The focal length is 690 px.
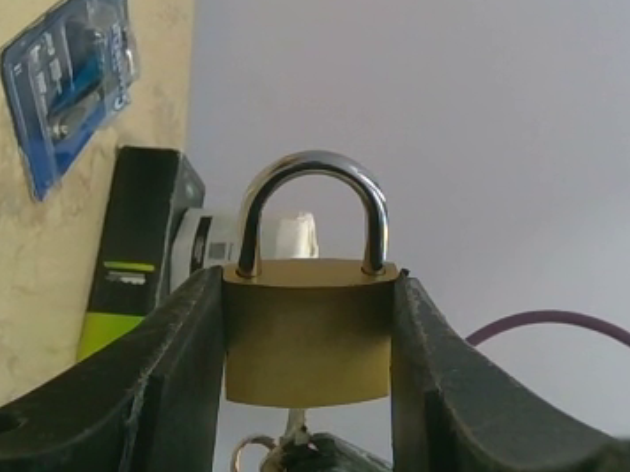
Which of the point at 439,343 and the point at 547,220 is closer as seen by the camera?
the point at 439,343

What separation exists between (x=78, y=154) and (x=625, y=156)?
1.984 feet

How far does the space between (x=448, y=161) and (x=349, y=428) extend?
337 mm

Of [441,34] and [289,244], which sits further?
[441,34]

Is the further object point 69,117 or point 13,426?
point 69,117

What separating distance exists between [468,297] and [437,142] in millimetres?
185

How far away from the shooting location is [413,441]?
89 mm

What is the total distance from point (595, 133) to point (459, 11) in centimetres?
21.5

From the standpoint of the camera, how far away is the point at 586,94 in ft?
2.57

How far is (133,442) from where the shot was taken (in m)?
0.08

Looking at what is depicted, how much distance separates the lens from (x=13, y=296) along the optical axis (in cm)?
42.5

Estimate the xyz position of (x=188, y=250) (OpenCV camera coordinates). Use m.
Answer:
(-0.102, 0.010, 0.566)

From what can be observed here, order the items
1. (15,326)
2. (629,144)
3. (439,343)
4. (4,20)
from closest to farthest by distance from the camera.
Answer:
(439,343) < (4,20) < (15,326) < (629,144)

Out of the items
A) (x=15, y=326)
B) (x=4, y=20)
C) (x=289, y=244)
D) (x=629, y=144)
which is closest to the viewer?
(x=4, y=20)

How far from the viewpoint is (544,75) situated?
30.96 inches

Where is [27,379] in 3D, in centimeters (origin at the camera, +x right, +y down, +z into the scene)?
(-18.3, 9.0, 45.5)

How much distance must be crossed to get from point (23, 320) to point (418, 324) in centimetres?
38.8

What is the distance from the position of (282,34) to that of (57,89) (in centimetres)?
41.2

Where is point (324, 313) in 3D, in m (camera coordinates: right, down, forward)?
(0.002, 0.016, 0.144)

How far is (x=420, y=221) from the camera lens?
2.651 ft

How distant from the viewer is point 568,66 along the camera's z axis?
0.78 meters

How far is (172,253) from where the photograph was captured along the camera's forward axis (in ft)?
1.85

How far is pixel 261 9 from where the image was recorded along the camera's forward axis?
80.8 centimetres
